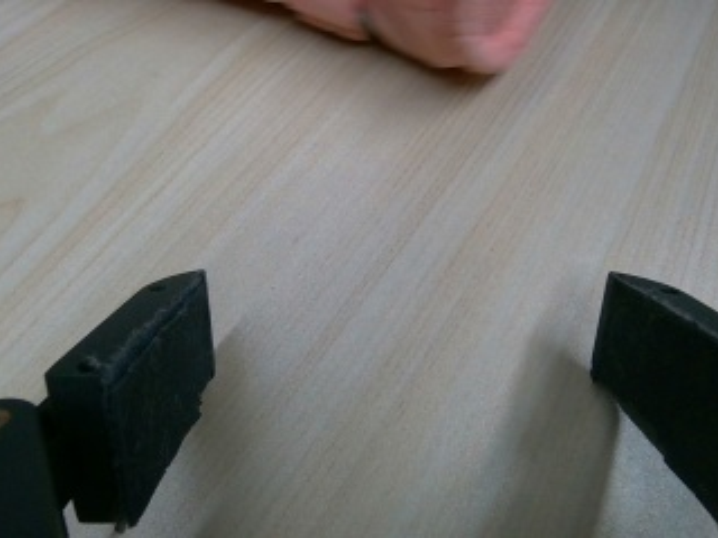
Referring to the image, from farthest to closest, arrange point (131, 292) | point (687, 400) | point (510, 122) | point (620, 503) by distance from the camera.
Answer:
point (510, 122) > point (131, 292) > point (620, 503) > point (687, 400)

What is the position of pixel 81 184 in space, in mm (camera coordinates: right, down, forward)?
(-71, -22, 125)

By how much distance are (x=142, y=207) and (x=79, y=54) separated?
0.065 m

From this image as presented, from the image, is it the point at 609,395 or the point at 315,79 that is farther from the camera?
the point at 315,79

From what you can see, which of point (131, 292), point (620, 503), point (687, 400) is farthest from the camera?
point (131, 292)

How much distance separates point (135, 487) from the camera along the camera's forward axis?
0.061 m

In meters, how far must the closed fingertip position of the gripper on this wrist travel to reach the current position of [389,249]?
0.013

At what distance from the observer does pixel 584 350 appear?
4.12 inches

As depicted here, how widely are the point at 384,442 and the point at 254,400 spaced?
0.091 ft

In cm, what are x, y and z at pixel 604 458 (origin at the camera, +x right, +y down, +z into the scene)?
(4.8, 3.7, 9.4)

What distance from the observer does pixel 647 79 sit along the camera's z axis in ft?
0.470

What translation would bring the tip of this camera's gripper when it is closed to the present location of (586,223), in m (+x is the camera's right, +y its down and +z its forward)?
(0.046, -0.019, 0.006)

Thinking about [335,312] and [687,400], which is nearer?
[687,400]

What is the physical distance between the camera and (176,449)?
0.074 metres

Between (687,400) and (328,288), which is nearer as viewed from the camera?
(687,400)

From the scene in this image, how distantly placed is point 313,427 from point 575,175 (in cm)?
9.1

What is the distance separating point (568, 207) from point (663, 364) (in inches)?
2.35

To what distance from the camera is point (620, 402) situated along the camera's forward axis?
0.093 metres

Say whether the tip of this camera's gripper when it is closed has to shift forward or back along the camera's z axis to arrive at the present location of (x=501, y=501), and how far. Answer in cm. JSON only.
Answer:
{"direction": "back", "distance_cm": 2.2}

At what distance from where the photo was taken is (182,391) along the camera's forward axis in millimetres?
78

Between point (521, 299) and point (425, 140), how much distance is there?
51 mm

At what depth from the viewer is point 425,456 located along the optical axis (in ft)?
0.311

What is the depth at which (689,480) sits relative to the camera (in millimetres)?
66

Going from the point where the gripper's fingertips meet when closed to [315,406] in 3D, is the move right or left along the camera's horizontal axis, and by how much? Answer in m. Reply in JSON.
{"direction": "left", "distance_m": 0.019}

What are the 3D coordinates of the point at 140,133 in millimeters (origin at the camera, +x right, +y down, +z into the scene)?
(-60, -37, 134)

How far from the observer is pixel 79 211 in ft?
0.398

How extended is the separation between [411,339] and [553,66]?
0.098m
